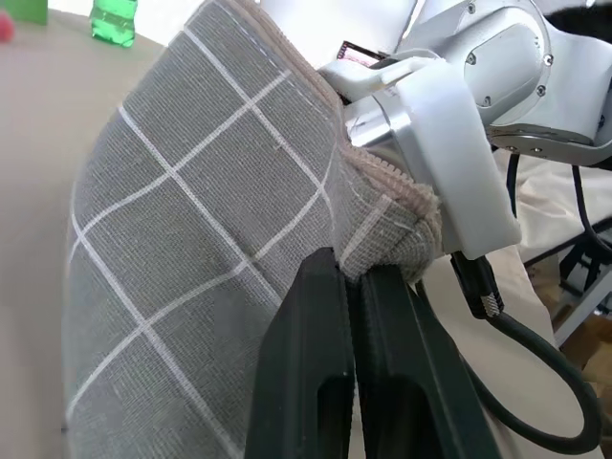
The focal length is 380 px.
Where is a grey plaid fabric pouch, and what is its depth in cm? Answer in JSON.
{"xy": [224, 172], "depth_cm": 11.7}
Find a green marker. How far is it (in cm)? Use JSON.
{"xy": [111, 16], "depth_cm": 56.1}
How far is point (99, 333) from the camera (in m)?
0.104
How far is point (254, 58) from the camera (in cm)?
11.7
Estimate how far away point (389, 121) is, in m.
0.095
